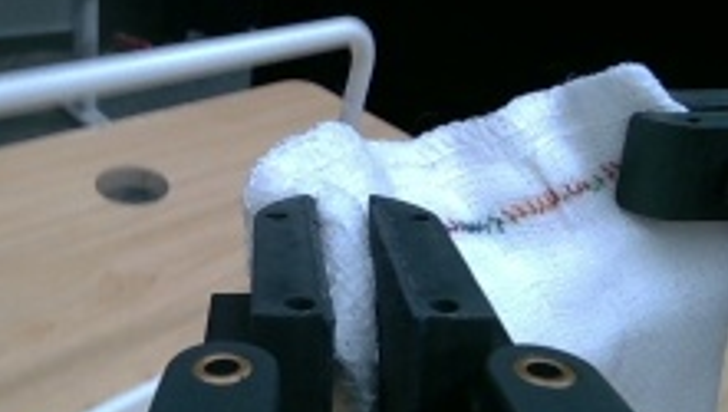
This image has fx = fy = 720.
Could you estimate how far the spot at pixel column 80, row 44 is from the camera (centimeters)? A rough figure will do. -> 172 centimeters.
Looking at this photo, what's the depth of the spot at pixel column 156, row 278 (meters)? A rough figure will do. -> 0.40 meters.
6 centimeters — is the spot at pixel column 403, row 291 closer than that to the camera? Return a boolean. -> False
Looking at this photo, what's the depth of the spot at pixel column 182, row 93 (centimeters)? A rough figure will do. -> 212 centimeters.
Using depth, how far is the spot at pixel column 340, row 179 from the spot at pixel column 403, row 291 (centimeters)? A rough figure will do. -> 3 centimeters.
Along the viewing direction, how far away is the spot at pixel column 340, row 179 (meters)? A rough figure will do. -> 0.11 meters.
